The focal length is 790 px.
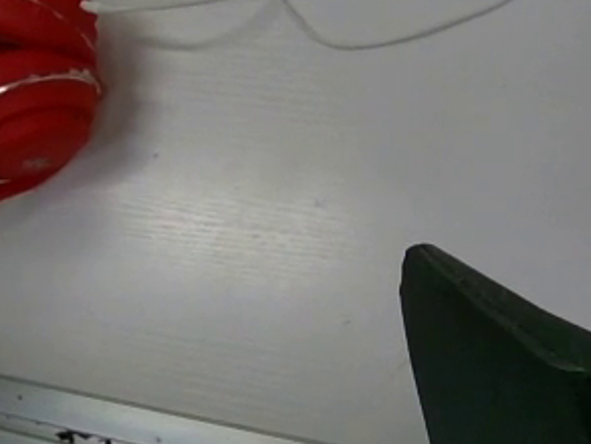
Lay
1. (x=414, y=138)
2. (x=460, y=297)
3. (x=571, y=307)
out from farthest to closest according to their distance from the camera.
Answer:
(x=414, y=138) → (x=571, y=307) → (x=460, y=297)

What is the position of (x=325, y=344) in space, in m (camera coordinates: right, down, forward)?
(0.014, 0.061, 0.409)

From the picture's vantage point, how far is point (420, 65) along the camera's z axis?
41.7 cm

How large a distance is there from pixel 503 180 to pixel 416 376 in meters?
0.272

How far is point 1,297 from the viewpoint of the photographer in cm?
45.3

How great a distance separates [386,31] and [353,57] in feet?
0.071

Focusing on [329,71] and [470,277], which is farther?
[329,71]

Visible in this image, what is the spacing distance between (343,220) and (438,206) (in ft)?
0.156

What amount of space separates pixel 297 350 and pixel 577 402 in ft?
1.089

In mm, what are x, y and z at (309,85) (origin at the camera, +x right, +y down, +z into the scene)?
(7, -74, 428)

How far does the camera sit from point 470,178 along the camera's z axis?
1.325 ft

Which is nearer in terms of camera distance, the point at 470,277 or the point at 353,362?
the point at 470,277

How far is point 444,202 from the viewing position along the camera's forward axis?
0.405 metres

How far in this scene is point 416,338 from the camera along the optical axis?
0.470ft

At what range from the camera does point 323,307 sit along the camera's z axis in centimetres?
41.1

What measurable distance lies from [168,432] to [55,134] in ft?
0.551

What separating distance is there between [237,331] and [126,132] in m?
0.131

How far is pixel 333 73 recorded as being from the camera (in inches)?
16.77

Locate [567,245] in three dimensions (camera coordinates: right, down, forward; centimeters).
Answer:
(12.7, 1.0, 39.1)

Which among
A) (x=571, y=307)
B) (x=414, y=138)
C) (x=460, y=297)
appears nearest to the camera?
(x=460, y=297)

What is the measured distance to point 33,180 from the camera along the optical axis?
0.431 metres

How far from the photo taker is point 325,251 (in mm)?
415
